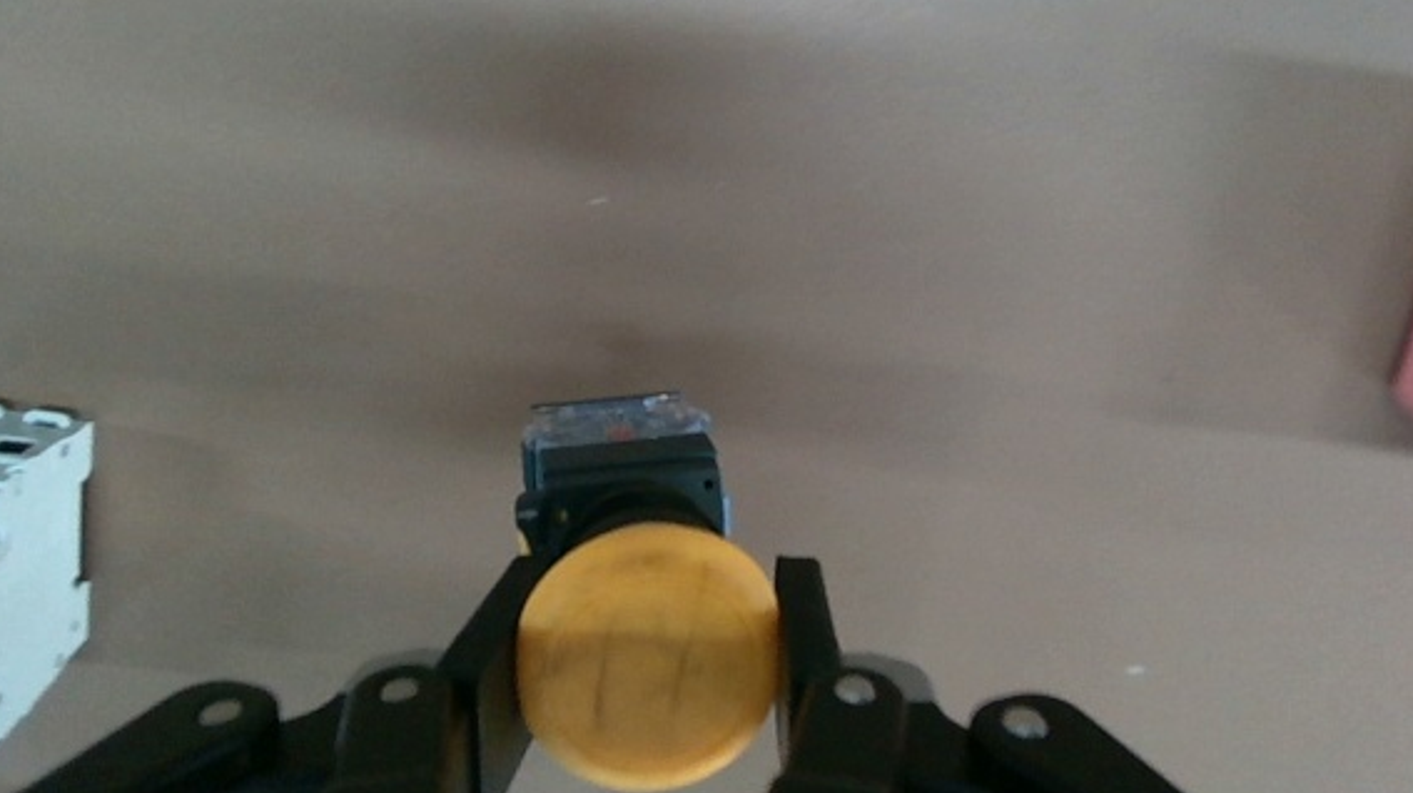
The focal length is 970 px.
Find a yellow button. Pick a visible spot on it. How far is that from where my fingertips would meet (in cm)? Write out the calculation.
Where the fingertips would meet: pixel (668, 617), depth ≈ 16.4 cm
Yellow button: pixel (651, 629), depth ≈ 13.3 cm
Ahead = object depth − fingertip depth = 13.3 − 16.4 = -3.1 cm
Right of the fingertips ≈ 0.0 cm
Down from the fingertips ≈ -1.0 cm
Straight-line distance = √(ahead² + right² + down²) = √((-3.1)² + 0.0² + (-1.0)²) = 3.3 cm
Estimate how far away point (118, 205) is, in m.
0.250
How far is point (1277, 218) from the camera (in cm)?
27.8
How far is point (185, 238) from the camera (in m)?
0.254
